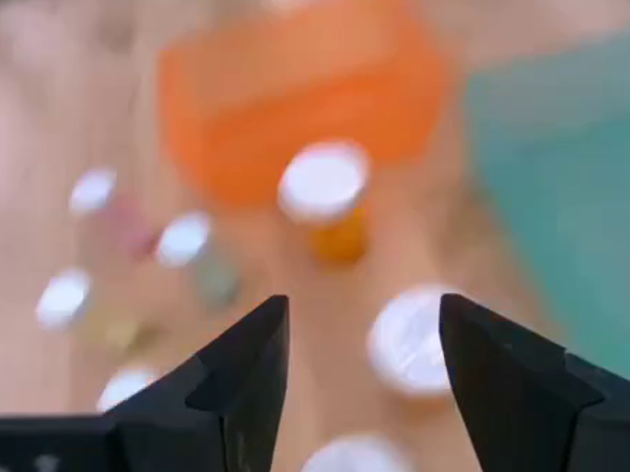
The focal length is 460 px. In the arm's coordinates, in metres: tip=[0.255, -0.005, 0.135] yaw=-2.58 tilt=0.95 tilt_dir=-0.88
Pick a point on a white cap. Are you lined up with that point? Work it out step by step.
White cap: pixel (409, 337)
Spot straight below the gripper: (405, 426)
Error right in the picture ≈ 0.007 m
Error up in the picture ≈ 0.024 m
Picture right, in the arm's axes = (cos(yaw), sin(yaw)) = (cos(-2.58), sin(-2.58)) = (-0.846, -0.533)
Picture up, in the arm's axes = (-sin(yaw), cos(yaw)) = (0.533, -0.846)
Move = error right × picture right + error up × picture up = 0.007 × (-0.846, -0.533) + 0.024 × (0.533, -0.846) = (0.007, -0.024) m
New position = tip + move = (0.255, -0.005) + (0.007, -0.024) = (0.262, -0.029) m
Distance to move = √(0.007² + (-0.024)²) = 0.025 m
Lined up (within 0.02 m)? 0.025 ≥ 0.02, so no
